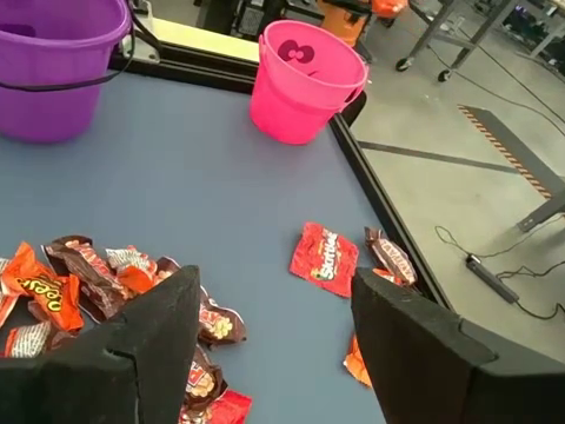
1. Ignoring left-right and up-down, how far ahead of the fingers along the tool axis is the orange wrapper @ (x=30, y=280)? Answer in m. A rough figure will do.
0.14 metres.
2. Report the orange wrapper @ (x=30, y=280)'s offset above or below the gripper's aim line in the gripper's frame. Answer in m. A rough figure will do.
0.08 metres down.
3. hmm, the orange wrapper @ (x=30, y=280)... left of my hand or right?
Left.
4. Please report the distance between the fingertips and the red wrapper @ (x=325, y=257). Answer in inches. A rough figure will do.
13 inches.
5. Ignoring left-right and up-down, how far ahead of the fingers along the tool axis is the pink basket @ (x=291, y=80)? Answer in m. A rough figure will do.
0.40 metres.
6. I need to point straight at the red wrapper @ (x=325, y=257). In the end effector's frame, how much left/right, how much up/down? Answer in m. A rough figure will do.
0.08 metres right, 0.14 metres down.
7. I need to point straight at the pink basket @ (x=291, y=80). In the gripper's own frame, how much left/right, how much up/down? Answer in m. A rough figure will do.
0.05 metres right, 0.05 metres up.
